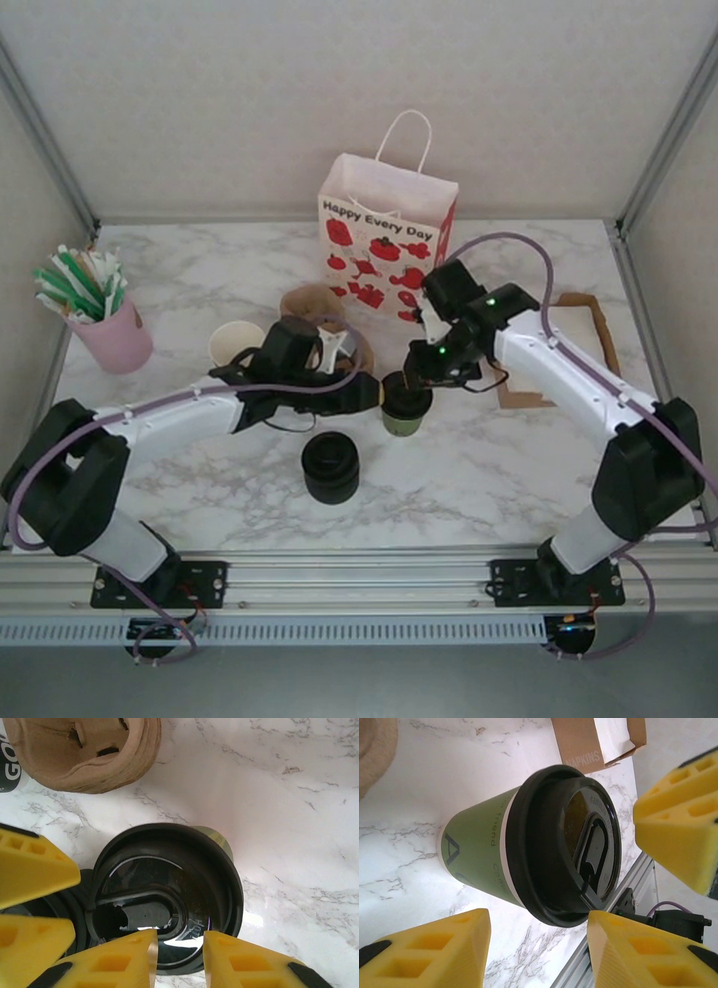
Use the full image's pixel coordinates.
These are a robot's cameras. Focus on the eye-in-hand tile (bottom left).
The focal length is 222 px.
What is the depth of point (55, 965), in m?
0.062
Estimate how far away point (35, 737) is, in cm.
16.8
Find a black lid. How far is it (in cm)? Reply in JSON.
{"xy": [168, 892], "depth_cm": 10.6}
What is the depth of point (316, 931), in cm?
20.8
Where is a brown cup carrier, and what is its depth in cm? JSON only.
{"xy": [84, 746], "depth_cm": 19.5}
